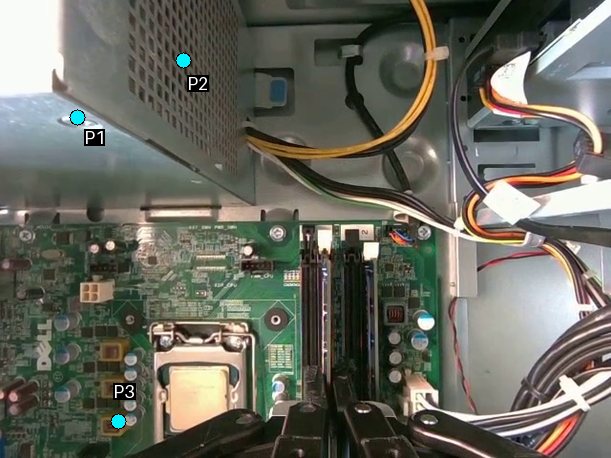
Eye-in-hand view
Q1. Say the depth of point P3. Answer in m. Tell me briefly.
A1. Looking through the camera, point P3 is about 0.189 m away.

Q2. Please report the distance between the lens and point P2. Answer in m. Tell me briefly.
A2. Point P2 sits 0.099 m from the camera.

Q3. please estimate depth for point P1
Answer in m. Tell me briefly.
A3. Measured from the camera, point P1 is 0.061 m away.

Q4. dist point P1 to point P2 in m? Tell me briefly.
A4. A string stretched from point P1 to point P2 would measure 0.046 m.

